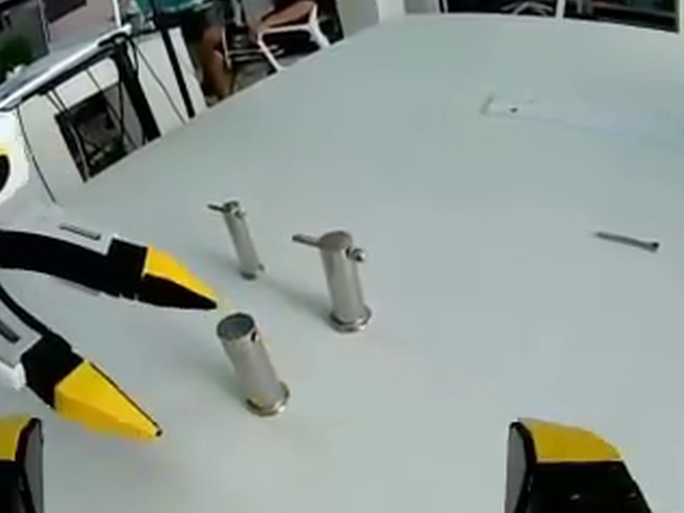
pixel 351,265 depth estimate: 26 cm
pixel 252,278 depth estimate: 35 cm
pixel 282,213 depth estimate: 42 cm
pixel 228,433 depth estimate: 24 cm
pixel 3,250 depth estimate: 19 cm
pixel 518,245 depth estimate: 32 cm
